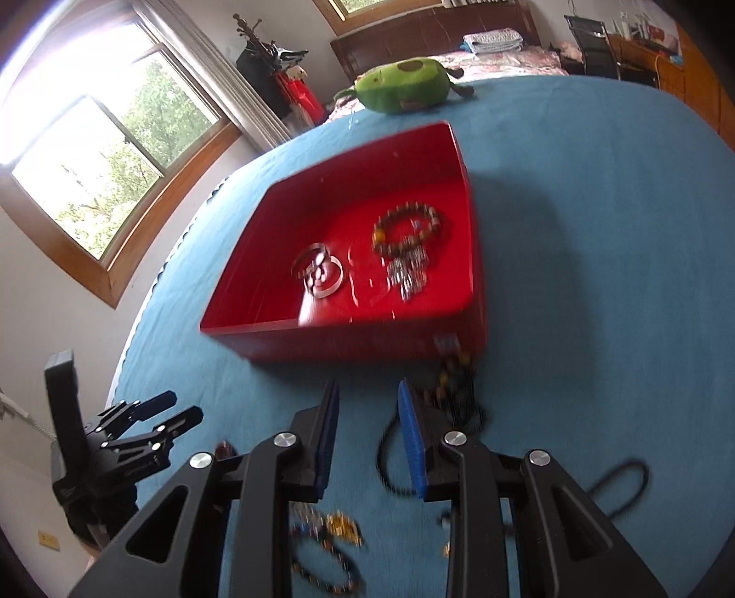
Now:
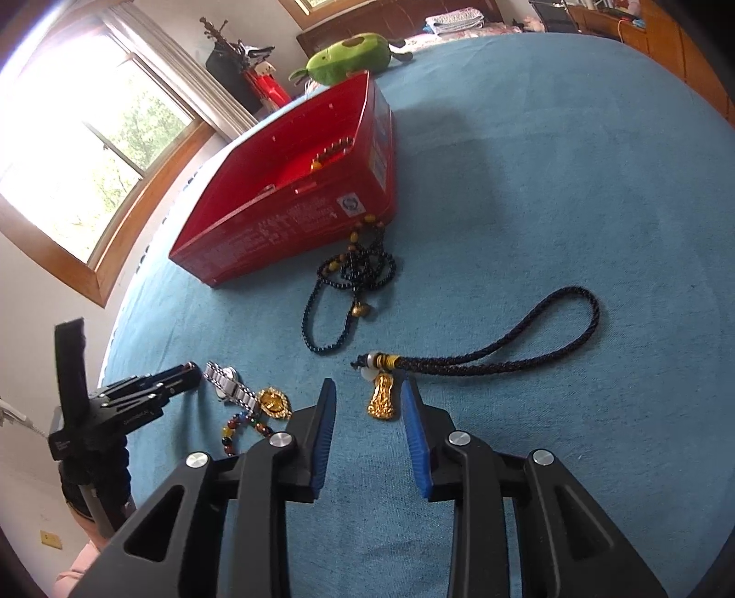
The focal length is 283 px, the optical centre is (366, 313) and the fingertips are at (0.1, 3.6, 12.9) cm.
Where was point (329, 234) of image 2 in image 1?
[409, 358]
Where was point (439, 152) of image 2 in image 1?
[532, 260]
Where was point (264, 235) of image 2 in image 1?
[330, 346]
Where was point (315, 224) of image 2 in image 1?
[398, 350]
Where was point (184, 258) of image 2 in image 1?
[218, 337]
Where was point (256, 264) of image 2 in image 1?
[312, 359]
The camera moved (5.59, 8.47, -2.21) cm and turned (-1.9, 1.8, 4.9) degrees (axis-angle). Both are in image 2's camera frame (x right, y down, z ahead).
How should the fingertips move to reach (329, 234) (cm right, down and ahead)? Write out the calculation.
Same point in image 1: (409, 358)
Lens distortion: small
With the camera's turn undone = (409, 358) rotated by (1.9, -1.8, -4.9) degrees = (403, 345)
Parallax in y = 345 − 234 = 111 px
Pixels from centre = 345 − 313 = 32 px
Depth = (focal length × move down − pixels from centre × move ahead) ÷ parallax = (283 × 8.47 − 32 × (-2.21)) ÷ 111 = (2397.01 − (-70.72)) ÷ 111 = 2467.73 ÷ 111 = 22.2 cm
Right of the camera ≈ -3.1 cm
Down from the camera ≈ -6.5 cm
From the fingertips = (right, down, depth) − fingertips = (-3.1, -6.5, 22.2) − (0.1, 3.6, 12.9) = (-3.2, -10.1, 9.3) cm
Would closing now pinch that exact spot? no
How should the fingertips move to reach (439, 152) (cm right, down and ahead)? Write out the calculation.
Same point in image 1: (532, 260)
Lens distortion: too large to triangulate
Estimated depth ≈ 21.8 cm
Right of the camera ≈ 6.6 cm
Down from the camera ≈ -14.5 cm
From the fingertips = (right, down, depth) − fingertips = (6.6, -14.5, 21.8) − (0.1, 3.6, 12.9) = (6.5, -18.1, 8.9) cm
Would closing now pinch that exact spot? no
